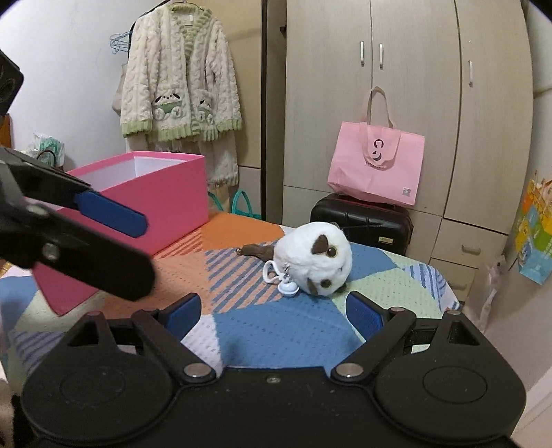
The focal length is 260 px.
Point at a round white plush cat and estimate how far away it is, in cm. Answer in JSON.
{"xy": [317, 258], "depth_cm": 23.1}
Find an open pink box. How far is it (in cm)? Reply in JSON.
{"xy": [165, 192], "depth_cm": 31.6}
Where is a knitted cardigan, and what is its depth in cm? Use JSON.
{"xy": [179, 75], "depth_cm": 83.8}
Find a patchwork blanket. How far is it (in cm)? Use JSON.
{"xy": [276, 331], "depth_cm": 21.9}
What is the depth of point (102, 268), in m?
0.074
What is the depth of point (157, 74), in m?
0.775
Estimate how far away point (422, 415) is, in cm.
3.5
